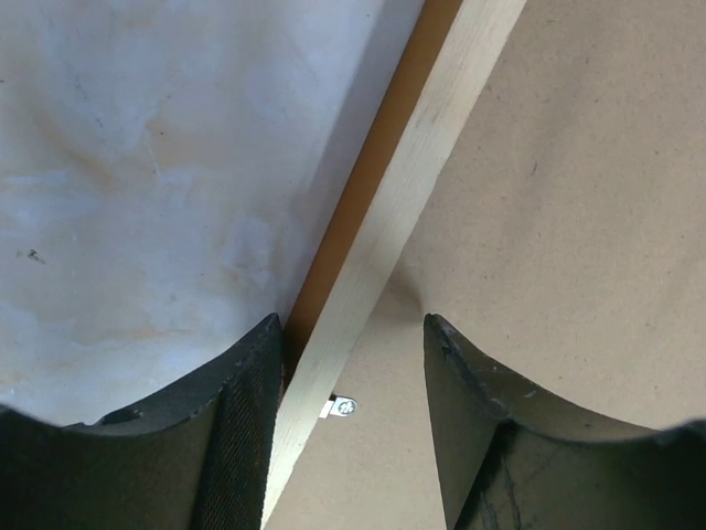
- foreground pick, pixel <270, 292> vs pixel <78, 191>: Pixel <78, 191>.
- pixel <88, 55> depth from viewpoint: 105 millimetres.
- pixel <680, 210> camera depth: 176 millimetres.
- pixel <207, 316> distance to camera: 144 millimetres.
